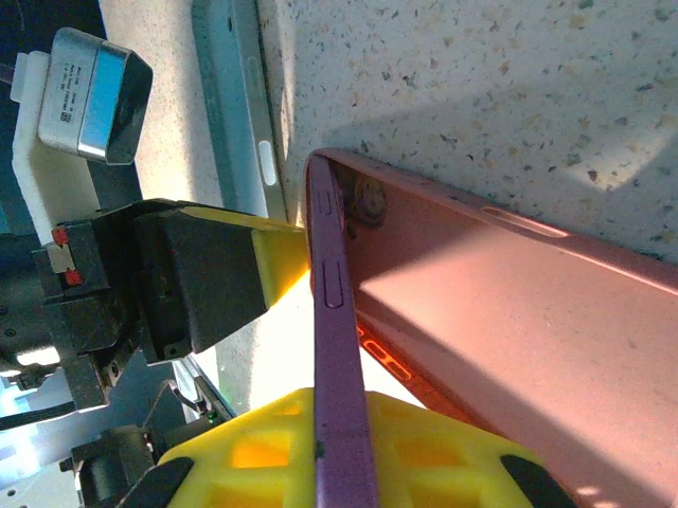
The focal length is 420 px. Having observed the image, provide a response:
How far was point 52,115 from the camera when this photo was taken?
142 mm

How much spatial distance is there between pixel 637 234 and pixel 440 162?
57mm

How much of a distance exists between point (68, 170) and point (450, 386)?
6.34 inches

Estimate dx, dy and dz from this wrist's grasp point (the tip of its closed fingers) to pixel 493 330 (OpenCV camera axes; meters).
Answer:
(0.043, -0.014, 0.026)

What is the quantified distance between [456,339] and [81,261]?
12.5 centimetres

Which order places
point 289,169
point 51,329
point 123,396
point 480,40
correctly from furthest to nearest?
point 123,396 → point 289,169 → point 51,329 → point 480,40

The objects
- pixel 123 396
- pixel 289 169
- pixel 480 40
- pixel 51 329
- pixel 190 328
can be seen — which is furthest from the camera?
pixel 123 396

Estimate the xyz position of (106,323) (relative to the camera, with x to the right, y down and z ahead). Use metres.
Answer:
(-0.080, 0.022, 0.140)

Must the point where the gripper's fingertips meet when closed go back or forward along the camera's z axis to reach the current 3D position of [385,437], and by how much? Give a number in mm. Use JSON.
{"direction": "back", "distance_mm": 23}

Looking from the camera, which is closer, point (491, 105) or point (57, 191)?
point (491, 105)

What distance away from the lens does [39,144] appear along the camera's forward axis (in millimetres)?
144

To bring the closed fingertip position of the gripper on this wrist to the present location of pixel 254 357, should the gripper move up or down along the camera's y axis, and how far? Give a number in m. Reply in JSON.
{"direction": "down", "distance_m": 0.044}

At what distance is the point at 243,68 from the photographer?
20.7 cm

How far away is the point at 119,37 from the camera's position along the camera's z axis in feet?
1.573

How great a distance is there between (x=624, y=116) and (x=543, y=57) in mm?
23

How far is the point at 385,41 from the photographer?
13.4 centimetres

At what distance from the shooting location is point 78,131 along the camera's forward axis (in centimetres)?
14.5

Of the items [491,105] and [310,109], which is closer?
[491,105]

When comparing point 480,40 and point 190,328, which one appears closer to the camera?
point 480,40

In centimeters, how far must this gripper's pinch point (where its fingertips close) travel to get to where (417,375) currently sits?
6.5

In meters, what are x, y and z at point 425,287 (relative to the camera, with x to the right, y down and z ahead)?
(0.028, 0.010, 0.139)

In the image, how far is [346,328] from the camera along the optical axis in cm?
8.7

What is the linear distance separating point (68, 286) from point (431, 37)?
0.141 meters

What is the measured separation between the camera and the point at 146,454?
39.4cm

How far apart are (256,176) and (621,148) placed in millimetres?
190

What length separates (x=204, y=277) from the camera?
16.6 centimetres

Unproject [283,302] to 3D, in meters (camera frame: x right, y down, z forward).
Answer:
(-0.035, 0.027, 0.253)
